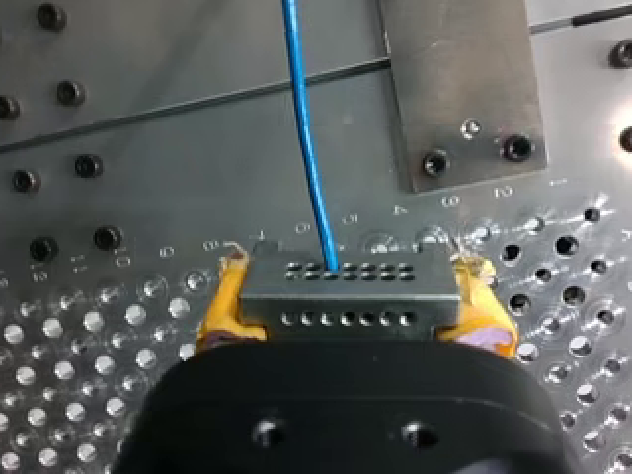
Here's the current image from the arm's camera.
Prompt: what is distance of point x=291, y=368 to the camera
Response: ~8.4 cm.

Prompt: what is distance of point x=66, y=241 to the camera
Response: ~26.7 cm.

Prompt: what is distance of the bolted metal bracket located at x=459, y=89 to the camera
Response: ~22.3 cm.

